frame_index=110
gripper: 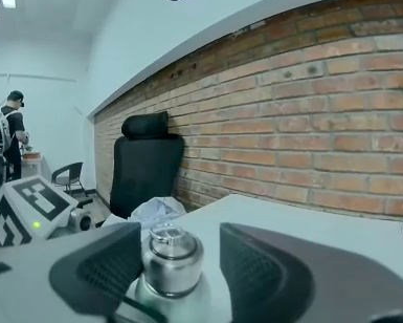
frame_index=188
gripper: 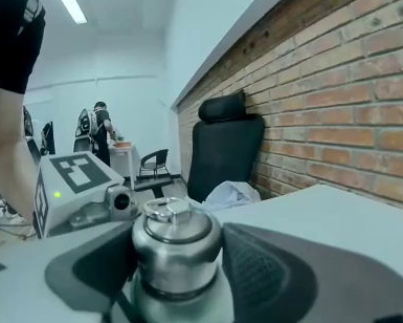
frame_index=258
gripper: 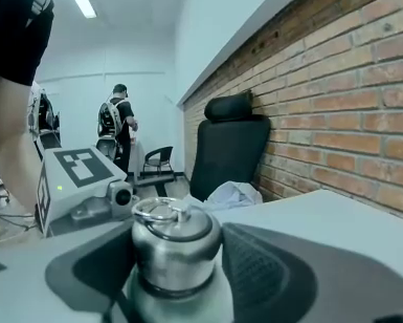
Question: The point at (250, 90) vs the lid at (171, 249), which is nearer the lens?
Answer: the lid at (171, 249)

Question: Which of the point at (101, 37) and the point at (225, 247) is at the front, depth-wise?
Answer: the point at (225, 247)

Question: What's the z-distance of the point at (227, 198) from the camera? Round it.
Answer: 0.6 m

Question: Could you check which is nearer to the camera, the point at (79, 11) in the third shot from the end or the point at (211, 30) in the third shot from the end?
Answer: the point at (211, 30) in the third shot from the end

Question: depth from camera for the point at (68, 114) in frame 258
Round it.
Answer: 2.4 m

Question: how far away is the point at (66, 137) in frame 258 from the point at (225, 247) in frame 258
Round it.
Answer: 3.7 m

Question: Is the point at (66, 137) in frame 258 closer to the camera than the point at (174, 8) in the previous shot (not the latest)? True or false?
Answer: false

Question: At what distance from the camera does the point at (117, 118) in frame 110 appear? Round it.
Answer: 1.5 m

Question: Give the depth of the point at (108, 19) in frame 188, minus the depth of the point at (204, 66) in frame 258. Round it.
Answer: 0.8 m

